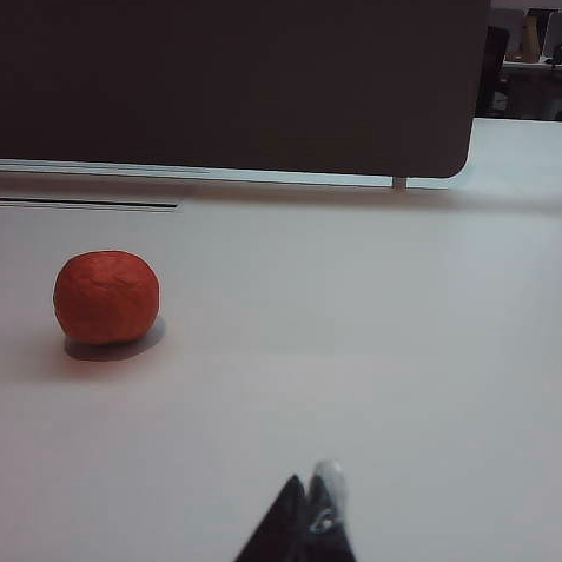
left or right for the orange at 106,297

Going by the photo, left.

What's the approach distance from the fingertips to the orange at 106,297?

The orange at 106,297 is 10.1 inches ahead.

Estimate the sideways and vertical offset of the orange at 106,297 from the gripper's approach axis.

Shift 7.0 inches left and 5.2 inches down.

